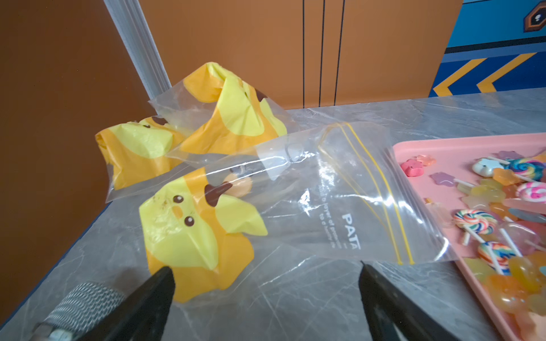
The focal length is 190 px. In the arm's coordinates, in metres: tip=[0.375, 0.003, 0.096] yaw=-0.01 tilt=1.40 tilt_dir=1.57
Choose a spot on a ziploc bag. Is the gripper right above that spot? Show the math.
Ziploc bag: pixel (315, 191)
Going straight down, the gripper lands at: (277, 331)
Offset right in the image ≈ 0.033 m
Offset up in the image ≈ 0.044 m
Image right, in the arm's axes = (cos(yaw), sin(yaw)) = (cos(-0.01), sin(-0.01)) = (1.000, -0.010)
Image up, in the arm's axes = (-sin(yaw), cos(yaw)) = (0.010, 1.000)
Move = offset right × image right + offset up × image up = 0.033 × (1.000, -0.010) + 0.044 × (0.010, 1.000) = (0.033, 0.044) m
Target = tip + move = (0.375, 0.003) + (0.033, 0.044) = (0.408, 0.047) m
Distance to move = √(0.033² + 0.044²) = 0.055 m
Lined up (within 0.02 m)? 0.055 ≥ 0.02, so no
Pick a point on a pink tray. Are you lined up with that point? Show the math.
Pink tray: pixel (454, 153)
Going straight down, the gripper lands at: (277, 331)
Offset right in the image ≈ 0.249 m
Offset up in the image ≈ 0.172 m
Image right, in the arm's axes = (cos(yaw), sin(yaw)) = (cos(-0.01), sin(-0.01)) = (1.000, -0.010)
Image up, in the arm's axes = (-sin(yaw), cos(yaw)) = (0.010, 1.000)
Move = offset right × image right + offset up × image up = 0.249 × (1.000, -0.010) + 0.172 × (0.010, 1.000) = (0.251, 0.170) m
Target = tip + move = (0.375, 0.003) + (0.251, 0.170) = (0.626, 0.173) m
Distance to move = √(0.251² + 0.170²) = 0.303 m
Lined up (within 0.02 m)? 0.303 ≥ 0.02, so no
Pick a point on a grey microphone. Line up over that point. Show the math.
Grey microphone: pixel (91, 300)
Going straight down, the gripper lands at: (277, 331)
Offset right in the image ≈ -0.130 m
Offset up in the image ≈ 0.011 m
Image right, in the arm's axes = (cos(yaw), sin(yaw)) = (cos(-0.01), sin(-0.01)) = (1.000, -0.010)
Image up, in the arm's axes = (-sin(yaw), cos(yaw)) = (0.010, 1.000)
Move = offset right × image right + offset up × image up = -0.130 × (1.000, -0.010) + 0.011 × (0.010, 1.000) = (-0.130, 0.012) m
Target = tip + move = (0.375, 0.003) + (-0.130, 0.012) = (0.245, 0.015) m
Distance to move = √((-0.130)² + 0.012²) = 0.131 m
Lined up before the move (within 0.02 m)? 0.131 ≥ 0.02, so no
